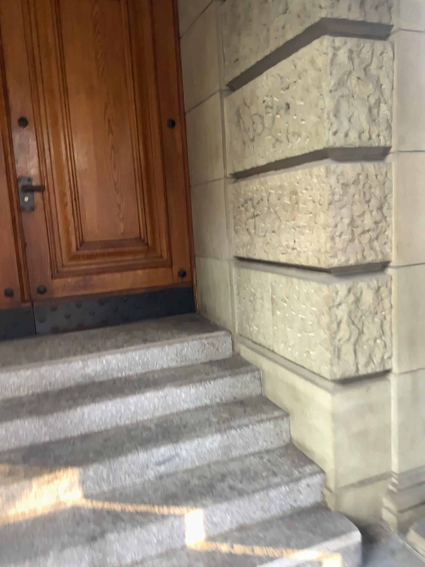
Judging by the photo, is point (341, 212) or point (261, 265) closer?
point (341, 212)

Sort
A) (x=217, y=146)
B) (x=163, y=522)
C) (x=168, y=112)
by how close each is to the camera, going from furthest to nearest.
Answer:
1. (x=168, y=112)
2. (x=217, y=146)
3. (x=163, y=522)

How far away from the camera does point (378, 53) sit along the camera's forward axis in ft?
6.65

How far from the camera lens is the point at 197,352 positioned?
9.61 feet

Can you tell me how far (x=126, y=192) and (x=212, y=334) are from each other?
46.9 inches

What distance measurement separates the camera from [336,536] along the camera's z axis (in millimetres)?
1983

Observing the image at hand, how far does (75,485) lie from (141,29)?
2.90 metres

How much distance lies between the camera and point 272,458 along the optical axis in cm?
236

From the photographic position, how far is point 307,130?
2.09 meters

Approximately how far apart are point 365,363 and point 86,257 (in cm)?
202

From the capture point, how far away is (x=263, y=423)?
2461 mm

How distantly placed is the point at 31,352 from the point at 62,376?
0.34m

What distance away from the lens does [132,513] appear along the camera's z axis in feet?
6.63

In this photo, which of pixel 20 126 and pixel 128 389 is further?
pixel 20 126

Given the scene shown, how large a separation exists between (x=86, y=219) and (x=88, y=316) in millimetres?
682

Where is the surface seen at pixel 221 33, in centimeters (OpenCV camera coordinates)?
(6, -145, 280)

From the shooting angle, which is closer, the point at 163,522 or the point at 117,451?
the point at 163,522

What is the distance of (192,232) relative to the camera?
141 inches

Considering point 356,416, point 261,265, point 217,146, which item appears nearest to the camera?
point 356,416

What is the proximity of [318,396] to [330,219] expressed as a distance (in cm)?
82

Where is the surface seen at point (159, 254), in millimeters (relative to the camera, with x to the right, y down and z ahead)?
(-387, -167, 3492)

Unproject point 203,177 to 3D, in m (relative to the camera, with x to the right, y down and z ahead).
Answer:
(-0.05, -0.68, 3.18)

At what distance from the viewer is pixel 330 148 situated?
207 centimetres
